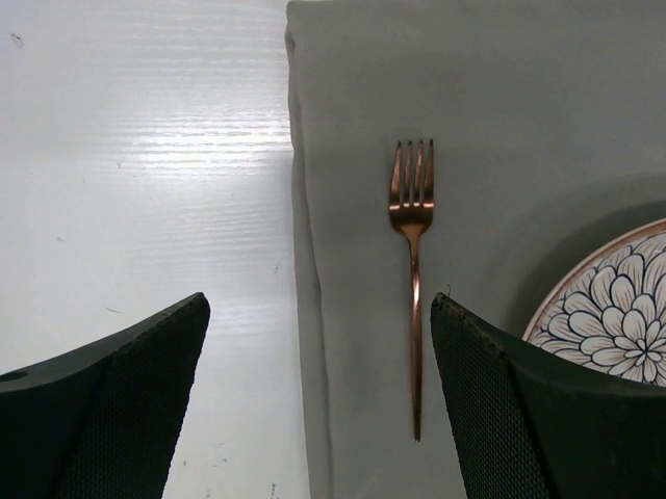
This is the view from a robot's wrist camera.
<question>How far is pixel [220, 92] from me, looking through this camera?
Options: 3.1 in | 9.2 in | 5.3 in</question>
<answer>9.2 in</answer>
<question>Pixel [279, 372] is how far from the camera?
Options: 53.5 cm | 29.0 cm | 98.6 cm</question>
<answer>29.0 cm</answer>
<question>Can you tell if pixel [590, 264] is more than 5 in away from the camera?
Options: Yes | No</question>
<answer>Yes</answer>
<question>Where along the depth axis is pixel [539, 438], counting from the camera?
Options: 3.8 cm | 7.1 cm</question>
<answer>7.1 cm</answer>
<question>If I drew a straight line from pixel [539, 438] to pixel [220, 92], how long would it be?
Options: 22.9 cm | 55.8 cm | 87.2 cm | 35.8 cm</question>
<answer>22.9 cm</answer>
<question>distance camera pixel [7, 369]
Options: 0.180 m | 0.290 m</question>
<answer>0.290 m</answer>
